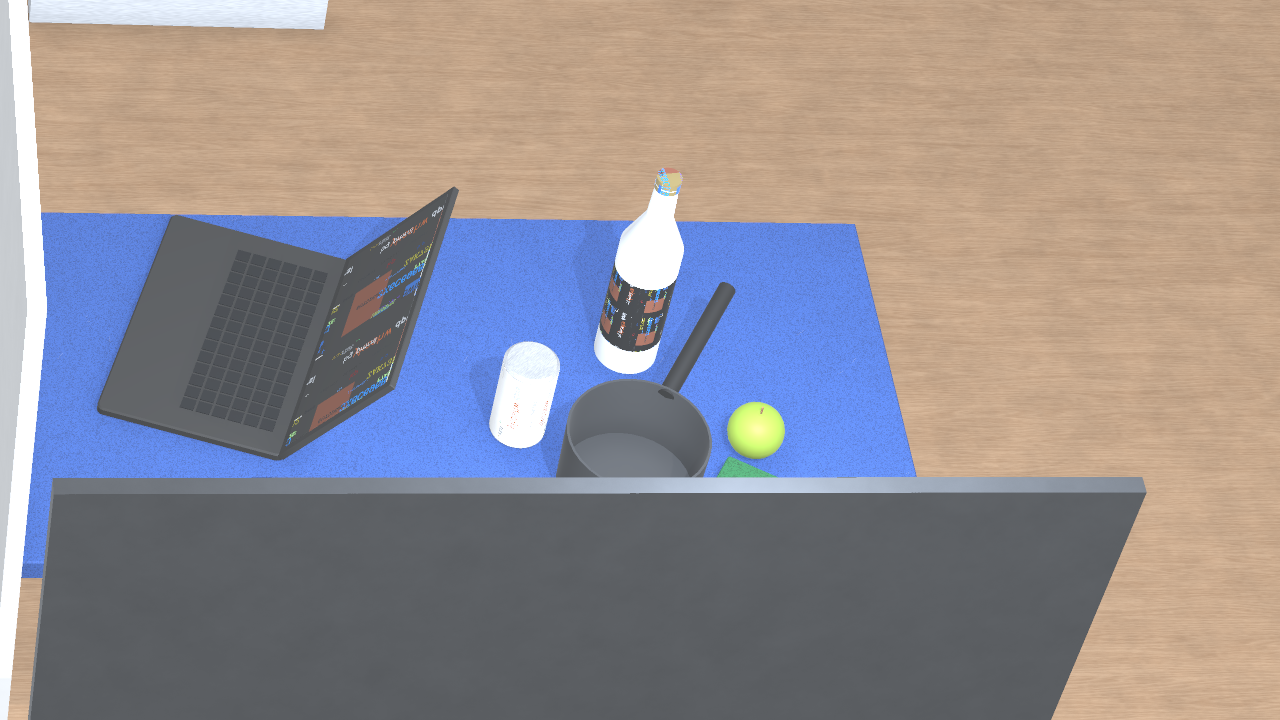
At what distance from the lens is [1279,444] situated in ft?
19.347

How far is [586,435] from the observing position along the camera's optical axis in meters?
4.676

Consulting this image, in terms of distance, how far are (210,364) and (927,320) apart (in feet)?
5.231

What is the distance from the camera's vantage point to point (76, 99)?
5.935 metres

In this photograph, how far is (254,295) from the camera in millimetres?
4730

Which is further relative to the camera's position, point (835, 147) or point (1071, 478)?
point (835, 147)

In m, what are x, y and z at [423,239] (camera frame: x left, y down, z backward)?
(0.252, -0.140, -4.641)

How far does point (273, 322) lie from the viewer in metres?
4.705

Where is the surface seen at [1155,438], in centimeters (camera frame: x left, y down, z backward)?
(-75.8, 11.6, -586.1)

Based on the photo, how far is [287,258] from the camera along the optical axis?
15.677 feet

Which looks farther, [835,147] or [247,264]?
[835,147]

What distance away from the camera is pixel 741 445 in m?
4.677

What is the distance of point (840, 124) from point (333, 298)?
1.618 m

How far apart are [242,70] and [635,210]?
0.635 metres

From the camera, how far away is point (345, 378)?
4.560m

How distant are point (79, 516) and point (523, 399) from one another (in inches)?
35.39
